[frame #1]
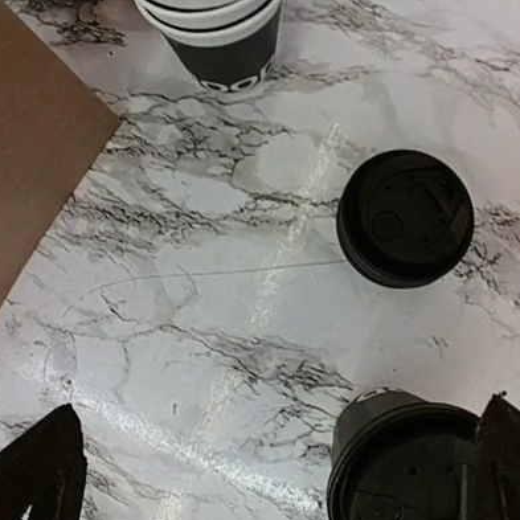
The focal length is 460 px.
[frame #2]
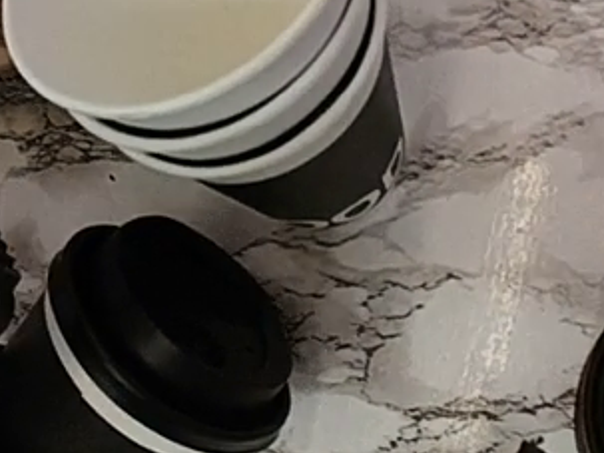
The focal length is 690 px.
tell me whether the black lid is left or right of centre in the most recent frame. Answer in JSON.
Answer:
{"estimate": "left"}
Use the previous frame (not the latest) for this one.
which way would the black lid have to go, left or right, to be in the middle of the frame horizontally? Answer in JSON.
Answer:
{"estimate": "left"}
